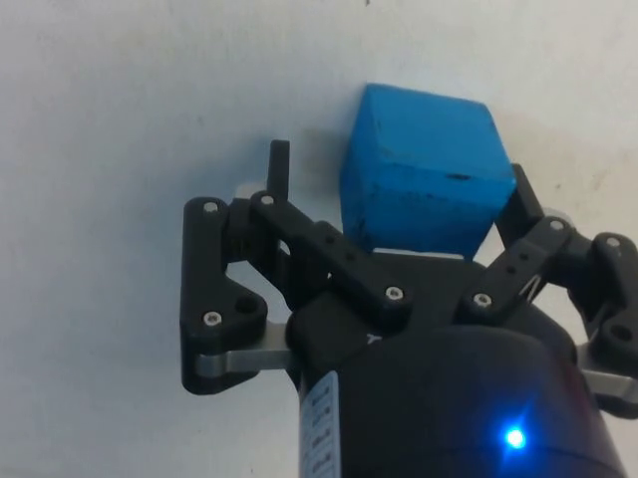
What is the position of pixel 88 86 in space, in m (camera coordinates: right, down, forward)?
(-0.090, -0.063, 0.236)

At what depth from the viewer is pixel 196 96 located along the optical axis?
239 millimetres

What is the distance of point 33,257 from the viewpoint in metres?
0.301

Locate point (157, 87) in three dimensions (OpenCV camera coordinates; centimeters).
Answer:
(-6.4, -6.3, 23.7)

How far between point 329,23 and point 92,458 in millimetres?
372

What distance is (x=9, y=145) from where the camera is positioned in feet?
0.836

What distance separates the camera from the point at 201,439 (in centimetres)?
43.5

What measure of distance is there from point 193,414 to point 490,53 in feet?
0.983

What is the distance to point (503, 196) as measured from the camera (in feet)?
0.695

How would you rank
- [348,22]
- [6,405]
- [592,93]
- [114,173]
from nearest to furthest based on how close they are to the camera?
[348,22]
[592,93]
[114,173]
[6,405]

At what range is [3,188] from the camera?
0.271 metres

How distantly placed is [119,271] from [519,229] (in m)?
0.201

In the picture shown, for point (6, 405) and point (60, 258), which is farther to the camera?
point (6, 405)

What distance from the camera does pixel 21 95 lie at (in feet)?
0.780

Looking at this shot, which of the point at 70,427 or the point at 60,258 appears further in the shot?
the point at 70,427

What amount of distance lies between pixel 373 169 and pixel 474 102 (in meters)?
0.064

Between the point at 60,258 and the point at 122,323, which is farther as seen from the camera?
the point at 122,323

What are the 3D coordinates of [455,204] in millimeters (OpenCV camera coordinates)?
(47, -16, 214)

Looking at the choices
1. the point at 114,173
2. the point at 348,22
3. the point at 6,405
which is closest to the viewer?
the point at 348,22

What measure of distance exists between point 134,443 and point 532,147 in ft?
1.109

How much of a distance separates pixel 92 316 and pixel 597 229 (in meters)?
0.266

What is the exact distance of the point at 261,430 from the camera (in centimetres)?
42.8

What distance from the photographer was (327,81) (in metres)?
0.236
